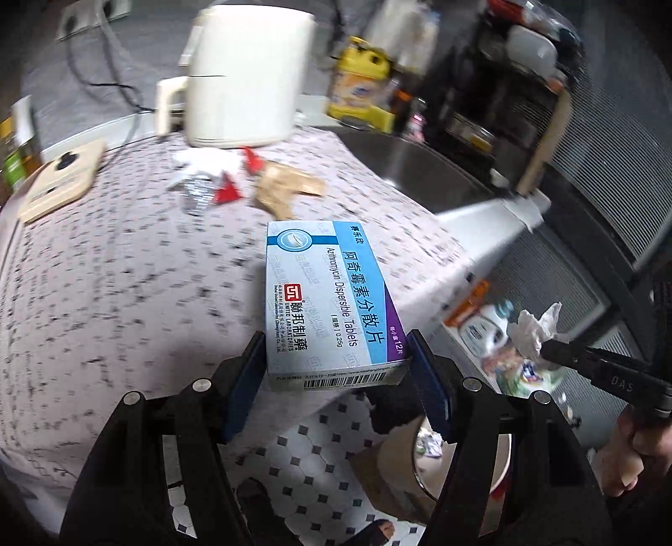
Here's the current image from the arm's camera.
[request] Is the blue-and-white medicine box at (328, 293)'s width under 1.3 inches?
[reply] no
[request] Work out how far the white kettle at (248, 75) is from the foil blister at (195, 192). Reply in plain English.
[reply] Looks like 8 inches.
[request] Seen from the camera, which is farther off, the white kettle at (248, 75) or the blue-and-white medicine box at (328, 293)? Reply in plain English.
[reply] It would be the white kettle.
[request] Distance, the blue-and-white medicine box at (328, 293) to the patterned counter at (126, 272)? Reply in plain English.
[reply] Straight line: 8 inches.
